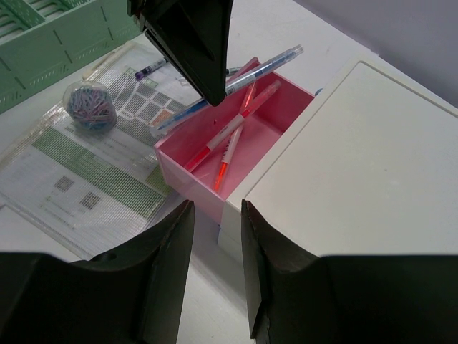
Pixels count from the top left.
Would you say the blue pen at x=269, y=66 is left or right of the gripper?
right
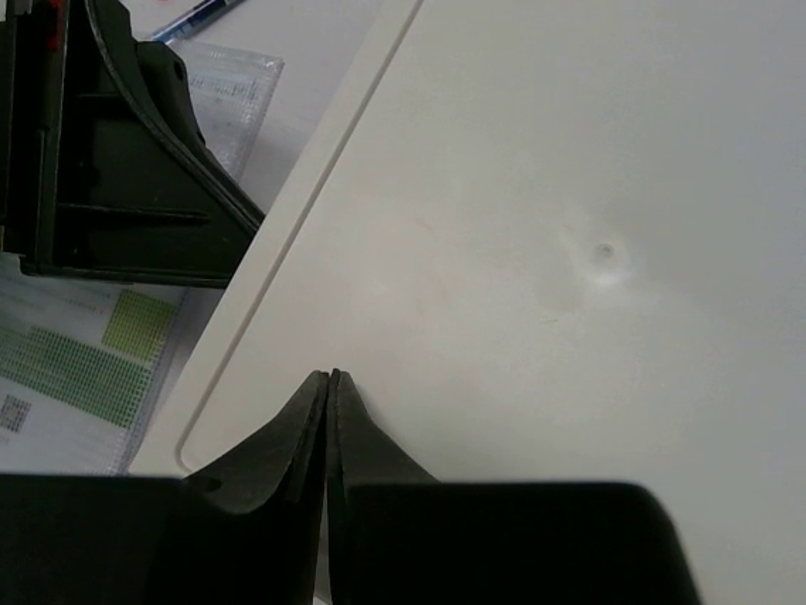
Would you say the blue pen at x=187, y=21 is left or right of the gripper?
left
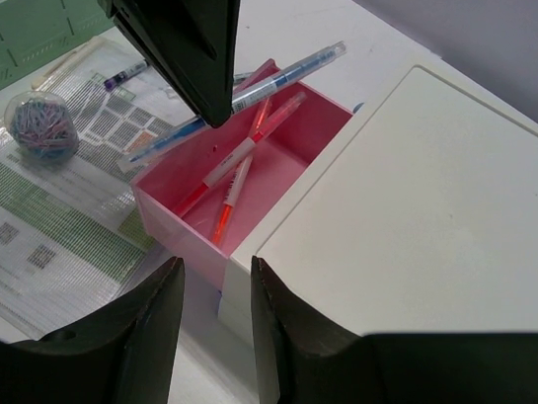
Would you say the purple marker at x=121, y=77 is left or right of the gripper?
left
